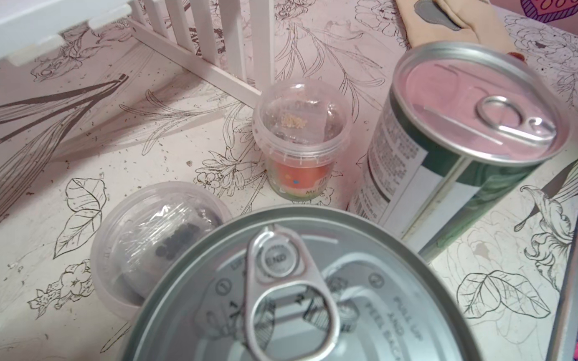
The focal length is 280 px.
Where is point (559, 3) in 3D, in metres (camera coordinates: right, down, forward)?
(0.411, -0.250, 0.419)

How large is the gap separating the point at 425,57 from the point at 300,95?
9.0 cm

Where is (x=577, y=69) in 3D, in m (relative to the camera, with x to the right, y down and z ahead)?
(0.361, -0.130, 0.341)

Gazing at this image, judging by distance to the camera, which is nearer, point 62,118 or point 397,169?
point 397,169

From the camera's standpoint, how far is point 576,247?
0.208 m

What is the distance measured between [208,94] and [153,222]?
0.596 ft

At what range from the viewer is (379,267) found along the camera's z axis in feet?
0.233

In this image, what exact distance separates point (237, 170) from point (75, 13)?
145mm

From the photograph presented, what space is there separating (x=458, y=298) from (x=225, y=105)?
25.4 cm

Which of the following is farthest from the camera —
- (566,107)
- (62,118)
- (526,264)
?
(566,107)

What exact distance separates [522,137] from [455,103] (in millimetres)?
28

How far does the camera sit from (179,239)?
0.143 meters

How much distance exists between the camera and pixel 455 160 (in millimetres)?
106

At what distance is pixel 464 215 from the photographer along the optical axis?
0.126m

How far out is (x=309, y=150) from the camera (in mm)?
173

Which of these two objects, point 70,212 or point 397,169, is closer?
point 397,169

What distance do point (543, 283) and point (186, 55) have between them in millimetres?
368

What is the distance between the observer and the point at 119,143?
0.847ft

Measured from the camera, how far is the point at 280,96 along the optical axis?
0.199 meters

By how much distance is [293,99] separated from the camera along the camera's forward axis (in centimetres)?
20.1

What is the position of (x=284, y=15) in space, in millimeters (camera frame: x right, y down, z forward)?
(-5, -206, 387)

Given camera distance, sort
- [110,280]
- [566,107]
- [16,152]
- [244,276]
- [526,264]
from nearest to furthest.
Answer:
[244,276]
[110,280]
[526,264]
[16,152]
[566,107]

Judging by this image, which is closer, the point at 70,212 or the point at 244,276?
the point at 244,276
